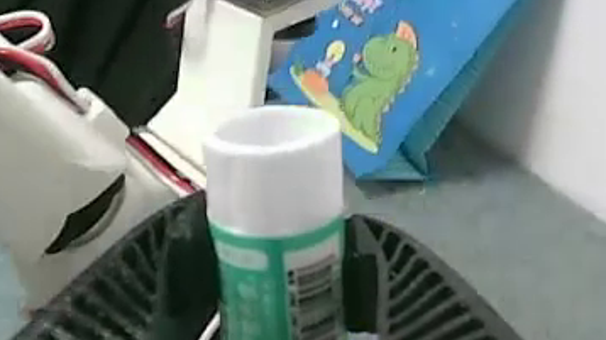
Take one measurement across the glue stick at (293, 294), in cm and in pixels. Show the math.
Physical span ≈ 1.8 cm
Edge pixels: (222, 297), (342, 292)
Apparent span = sqrt((342 - 222)^2 + (297 - 292)^2) = 120 px
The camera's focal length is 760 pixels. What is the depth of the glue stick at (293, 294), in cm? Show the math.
Depth = focal length * physical span / apparent span = 760 * 1.8 / 120 = 11.4 cm
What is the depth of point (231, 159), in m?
0.10
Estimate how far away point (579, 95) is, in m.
0.64
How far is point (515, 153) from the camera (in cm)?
71.3
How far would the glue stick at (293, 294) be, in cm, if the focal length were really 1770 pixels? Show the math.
Depth = focal length * physical span / apparent span = 1770 * 1.8 / 120 = 26.6 cm
